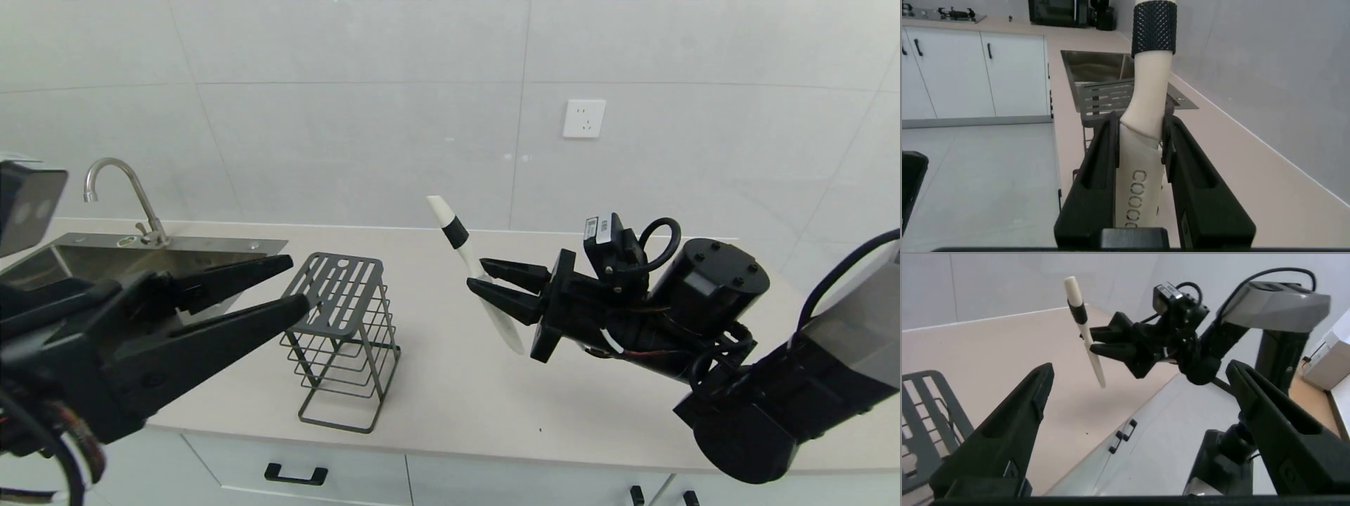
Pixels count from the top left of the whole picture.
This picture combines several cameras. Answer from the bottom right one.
### Which is closer: point <965, 324>, the rack at pixel <929, 415>?
The rack at pixel <929, 415>

### Which is closer: point <1184, 308>, point <1094, 429>?
Point <1184, 308>

### What distance separates point <1151, 355> from the camera?
0.401 metres

